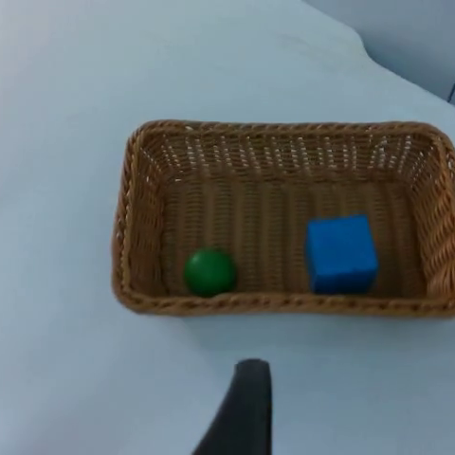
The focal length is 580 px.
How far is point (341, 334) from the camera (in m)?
0.500
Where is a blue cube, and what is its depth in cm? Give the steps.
Location: (338, 245)
Edge pixels: (306, 260), (375, 252)
Apparent size = √((375 − 306)² + (260 − 252)²) = 69 px
Physical size ≈ 5.6 cm
Depth = focal length × physical size ÷ apparent size = 580 × 5.6 ÷ 69 = 47.1 cm
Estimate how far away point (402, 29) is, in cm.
64.9
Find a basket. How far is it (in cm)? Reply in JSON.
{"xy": [236, 189], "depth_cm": 55.9}
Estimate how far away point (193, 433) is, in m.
0.460
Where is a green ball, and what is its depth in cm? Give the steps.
Location: (210, 270)
Edge pixels: (184, 272), (235, 272)
Apparent size = 235 − 184 = 51 px
Physical size ≈ 4.3 cm
Depth = focal length × physical size ÷ apparent size = 580 × 4.3 ÷ 51 = 48.9 cm
